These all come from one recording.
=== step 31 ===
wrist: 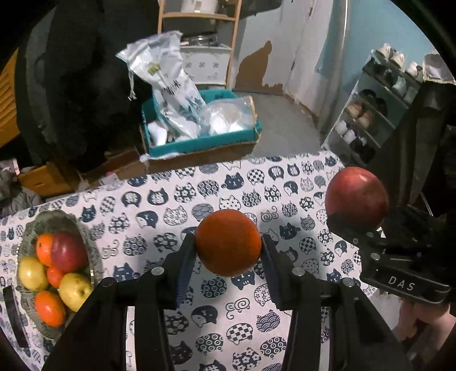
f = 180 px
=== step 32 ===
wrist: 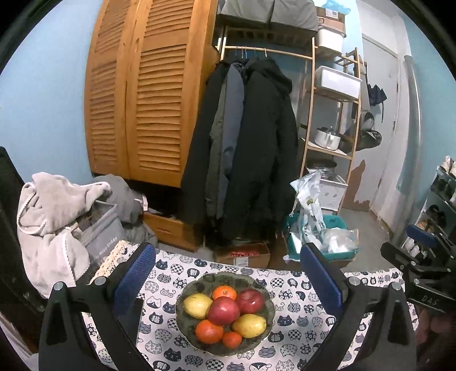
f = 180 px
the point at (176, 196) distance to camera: 101.2 cm.
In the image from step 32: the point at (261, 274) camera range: 49.3 cm.
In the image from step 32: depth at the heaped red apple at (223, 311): 30.5 cm.
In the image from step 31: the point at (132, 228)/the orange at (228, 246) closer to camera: The orange at (228, 246).
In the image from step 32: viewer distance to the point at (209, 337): 28.8 cm.
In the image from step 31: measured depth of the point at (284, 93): 163.5 cm.
